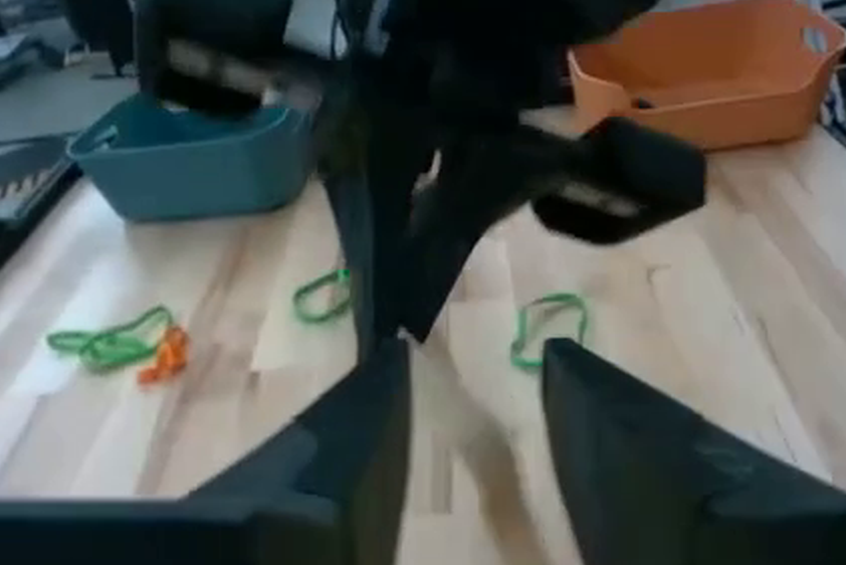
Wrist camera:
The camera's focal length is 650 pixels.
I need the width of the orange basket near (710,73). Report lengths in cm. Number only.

19.3

